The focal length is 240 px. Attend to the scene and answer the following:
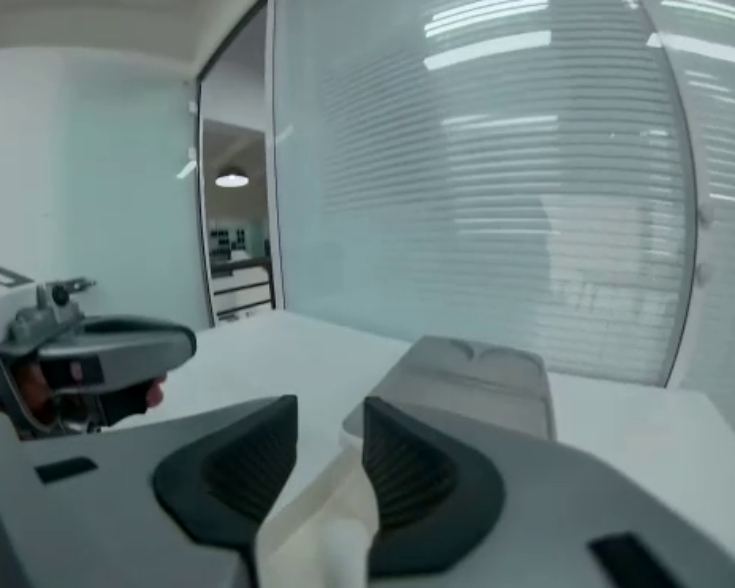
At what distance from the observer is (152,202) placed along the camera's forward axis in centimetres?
103.6

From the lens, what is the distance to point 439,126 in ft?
1.481

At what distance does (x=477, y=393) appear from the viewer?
1.009 ft

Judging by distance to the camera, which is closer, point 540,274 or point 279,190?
point 540,274

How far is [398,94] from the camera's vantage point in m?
0.473

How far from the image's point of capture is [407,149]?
19.84 inches

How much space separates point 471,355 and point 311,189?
617 mm

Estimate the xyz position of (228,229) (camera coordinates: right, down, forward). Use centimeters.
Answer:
(-162.6, -77.3, 246.4)

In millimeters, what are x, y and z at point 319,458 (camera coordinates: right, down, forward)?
(-55, 211, 268)

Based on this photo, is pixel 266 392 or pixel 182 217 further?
pixel 182 217

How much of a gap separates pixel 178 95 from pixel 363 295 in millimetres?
1780

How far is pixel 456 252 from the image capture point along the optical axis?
505 millimetres

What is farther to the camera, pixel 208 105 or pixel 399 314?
pixel 208 105

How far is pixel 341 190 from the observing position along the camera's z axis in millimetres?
627

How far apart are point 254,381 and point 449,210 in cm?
54.0

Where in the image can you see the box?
(301, 517)

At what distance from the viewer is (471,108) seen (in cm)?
40.5

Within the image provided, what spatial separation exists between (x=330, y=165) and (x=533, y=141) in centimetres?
50.2
